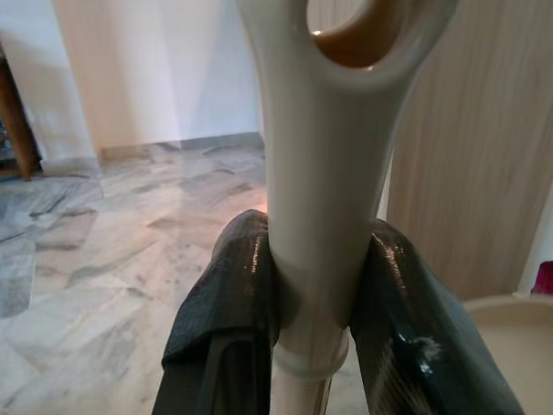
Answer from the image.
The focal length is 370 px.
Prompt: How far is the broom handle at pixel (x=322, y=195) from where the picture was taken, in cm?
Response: Looks like 6.0 centimetres.

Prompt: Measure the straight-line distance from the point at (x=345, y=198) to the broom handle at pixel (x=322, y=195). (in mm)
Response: Roughly 4 millimetres in a straight line.

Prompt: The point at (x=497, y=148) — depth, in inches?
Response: Looks like 32.1 inches.

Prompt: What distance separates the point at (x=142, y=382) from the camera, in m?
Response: Its depth is about 0.930 metres.

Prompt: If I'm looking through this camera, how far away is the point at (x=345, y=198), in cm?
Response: That's 6.2 centimetres.

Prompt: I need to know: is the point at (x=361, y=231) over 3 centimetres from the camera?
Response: yes

